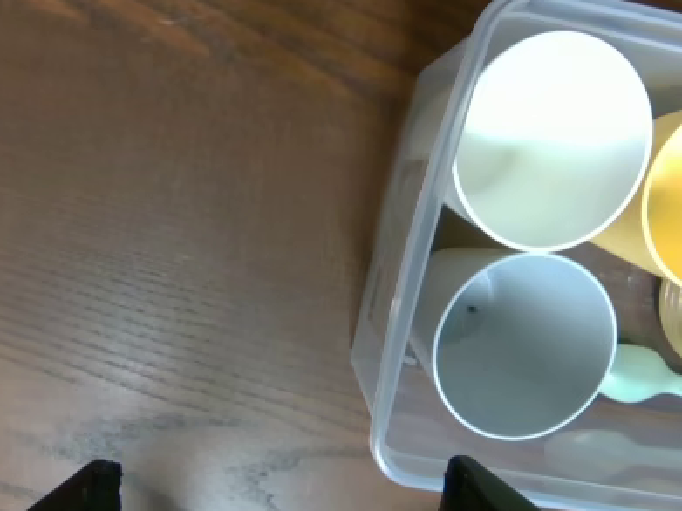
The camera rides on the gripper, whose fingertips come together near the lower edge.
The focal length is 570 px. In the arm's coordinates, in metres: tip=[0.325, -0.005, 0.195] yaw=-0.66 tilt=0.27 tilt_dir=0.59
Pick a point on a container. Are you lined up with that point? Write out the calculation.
Container: at (667, 463)
Going straight down, the gripper lands at: (233, 270)
Gap right in the picture ≈ 0.263 m
Gap up in the picture ≈ -0.121 m
Picture right, in the arm's axes = (cos(yaw), sin(yaw)) = (cos(-0.66), sin(-0.66)) = (0.790, -0.613)
Picture up, in the arm's axes = (-sin(yaw), cos(yaw)) = (0.613, 0.790)
Move = gap right × picture right + gap up × picture up = 0.263 × (0.790, -0.613) + (-0.121) × (0.613, 0.790) = (0.134, -0.257) m
Target = tip + move = (0.325, -0.005) + (0.134, -0.257) = (0.459, -0.262) m
Distance to move = √(0.134² + (-0.257)²) = 0.290 m
Lined up (within 0.02 m)? 0.290 ≥ 0.02, so no
